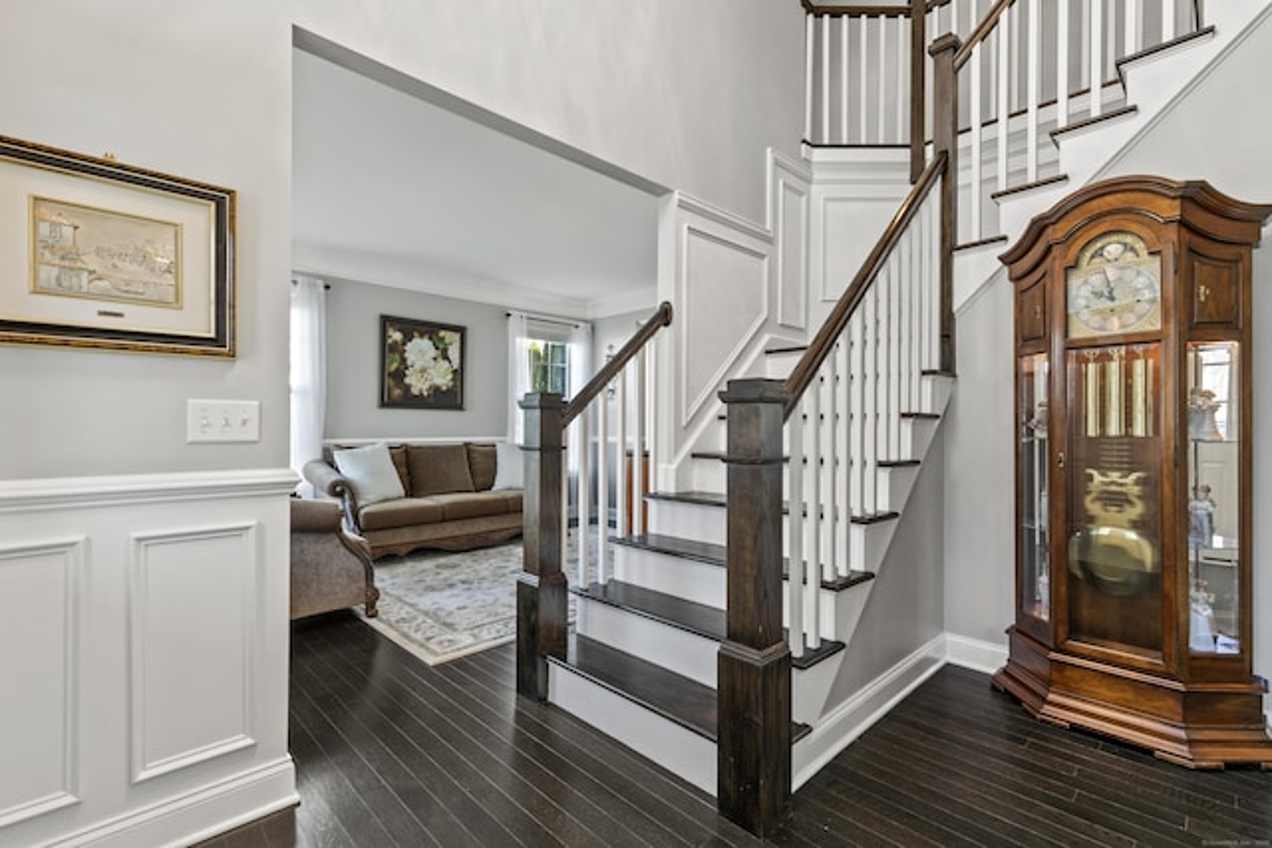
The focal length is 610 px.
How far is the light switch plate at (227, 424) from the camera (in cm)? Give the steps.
Endpoints: (186, 421), (260, 421)
Actual size ≈ 20.3 cm
Size in pixels = 260 − 186 = 74 px
Depth = focal length × actual size ÷ size in pixels = 610 × 20.3 ÷ 74 = 167.3 cm
